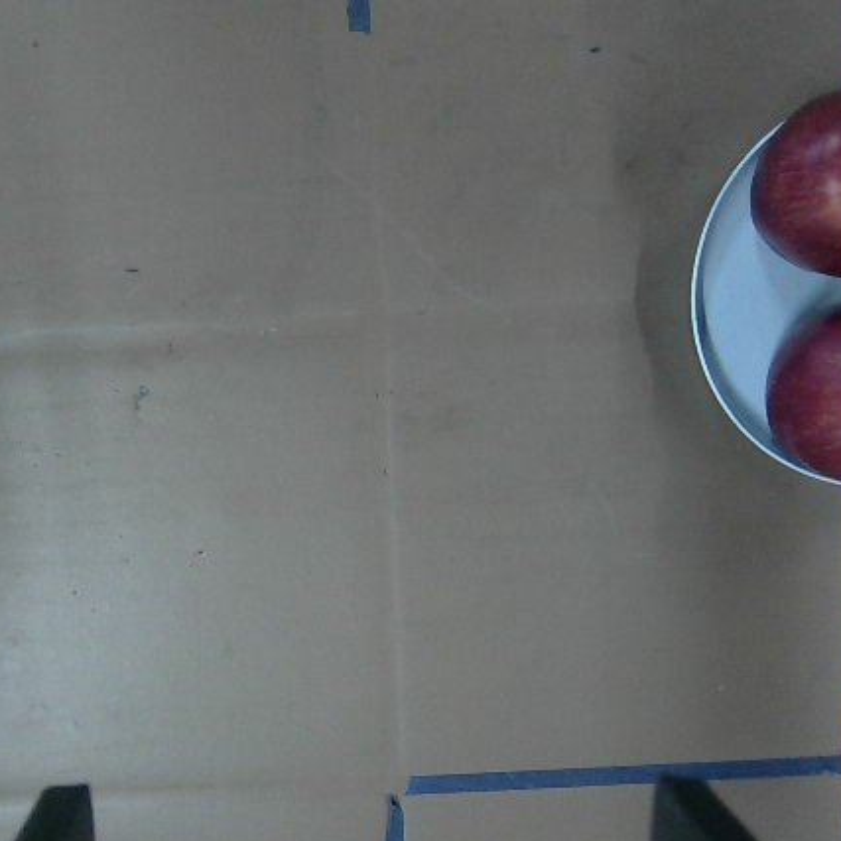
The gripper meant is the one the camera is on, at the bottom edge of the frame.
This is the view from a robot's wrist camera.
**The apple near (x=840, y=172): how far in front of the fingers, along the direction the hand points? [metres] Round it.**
0.22 metres

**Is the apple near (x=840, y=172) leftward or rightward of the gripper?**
right

